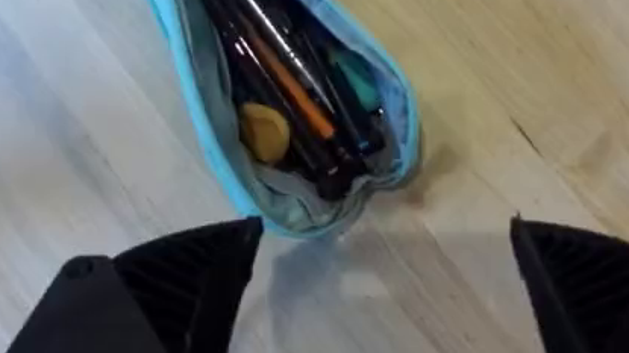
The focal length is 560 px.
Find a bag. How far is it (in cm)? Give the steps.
Location: (215, 161)
Opposite edges: (189, 104), (340, 6)
Span in the image = √((340 − 189)² + (104 − 6)²) = 180 px
Physical span ≈ 9.0 cm
Distance = focal length × physical span ÷ span in the image = 560 × 9.0 ÷ 180 = 28.0 cm
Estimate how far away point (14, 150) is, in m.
0.369
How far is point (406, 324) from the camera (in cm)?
36.0
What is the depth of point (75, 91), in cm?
37.2
